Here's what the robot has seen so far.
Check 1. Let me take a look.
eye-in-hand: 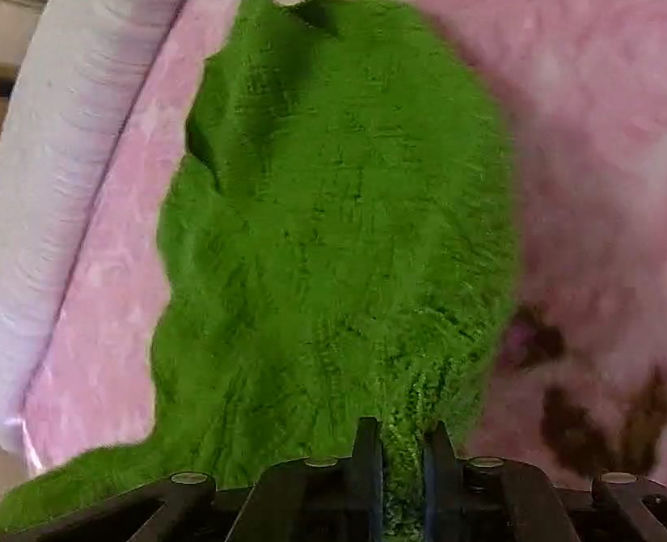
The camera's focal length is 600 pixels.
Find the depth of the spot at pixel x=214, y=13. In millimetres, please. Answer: 643 millimetres
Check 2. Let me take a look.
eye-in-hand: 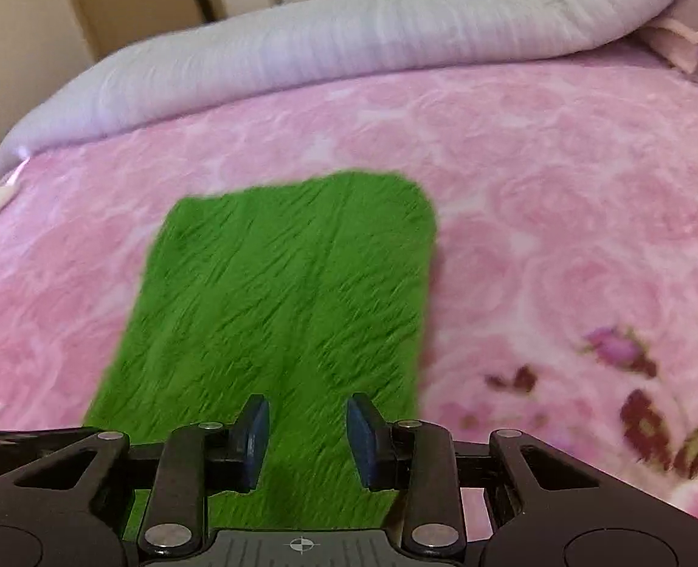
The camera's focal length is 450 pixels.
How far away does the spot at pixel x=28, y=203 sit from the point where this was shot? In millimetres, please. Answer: 688 millimetres
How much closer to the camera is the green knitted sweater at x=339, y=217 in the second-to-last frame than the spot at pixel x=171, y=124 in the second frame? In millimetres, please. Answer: 473 millimetres
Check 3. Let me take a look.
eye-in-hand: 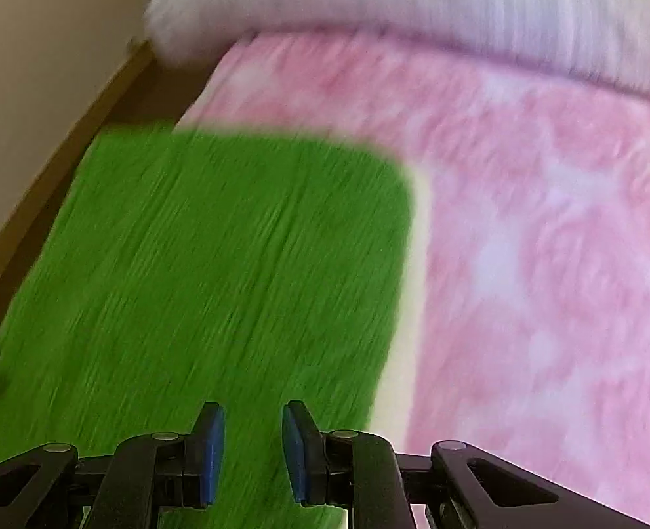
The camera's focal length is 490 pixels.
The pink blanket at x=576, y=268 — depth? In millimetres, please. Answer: 310 millimetres
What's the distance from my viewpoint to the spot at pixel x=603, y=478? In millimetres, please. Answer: 229 millimetres
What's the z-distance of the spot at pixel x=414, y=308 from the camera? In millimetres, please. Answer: 276 millimetres
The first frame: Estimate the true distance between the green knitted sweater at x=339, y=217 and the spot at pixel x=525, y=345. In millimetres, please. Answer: 121 millimetres
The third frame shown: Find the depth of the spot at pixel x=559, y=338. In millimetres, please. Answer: 282 millimetres
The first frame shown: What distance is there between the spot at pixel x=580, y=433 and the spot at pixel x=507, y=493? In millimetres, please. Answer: 184 millimetres
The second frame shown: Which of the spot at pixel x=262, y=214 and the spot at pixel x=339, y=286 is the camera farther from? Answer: the spot at pixel x=262, y=214
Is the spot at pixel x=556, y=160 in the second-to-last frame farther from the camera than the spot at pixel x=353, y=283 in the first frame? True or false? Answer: true
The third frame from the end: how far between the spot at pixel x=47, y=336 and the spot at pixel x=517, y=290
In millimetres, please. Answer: 991 millimetres
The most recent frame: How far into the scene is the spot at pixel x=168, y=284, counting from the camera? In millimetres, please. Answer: 235 millimetres
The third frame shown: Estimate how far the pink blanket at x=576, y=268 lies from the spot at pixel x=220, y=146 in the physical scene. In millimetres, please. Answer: 251 millimetres
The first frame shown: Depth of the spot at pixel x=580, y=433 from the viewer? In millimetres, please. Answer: 245 millimetres
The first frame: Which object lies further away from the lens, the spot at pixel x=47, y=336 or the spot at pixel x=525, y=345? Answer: the spot at pixel x=47, y=336
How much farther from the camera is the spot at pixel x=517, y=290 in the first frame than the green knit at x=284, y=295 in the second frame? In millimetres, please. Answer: 46 millimetres
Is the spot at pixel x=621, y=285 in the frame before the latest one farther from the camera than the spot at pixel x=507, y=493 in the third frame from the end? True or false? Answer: true
